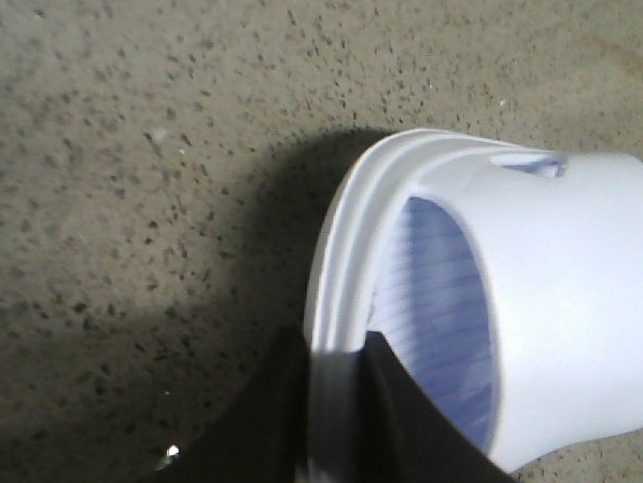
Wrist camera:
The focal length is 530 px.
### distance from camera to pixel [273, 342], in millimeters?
105 mm or so.

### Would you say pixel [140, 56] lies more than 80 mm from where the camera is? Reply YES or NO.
YES.

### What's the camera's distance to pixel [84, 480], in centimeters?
About 12 cm.

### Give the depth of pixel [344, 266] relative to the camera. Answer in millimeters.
About 107 mm.

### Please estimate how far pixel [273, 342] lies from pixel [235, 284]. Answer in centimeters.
About 4 cm apart.

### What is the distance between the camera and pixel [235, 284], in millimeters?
About 145 mm.

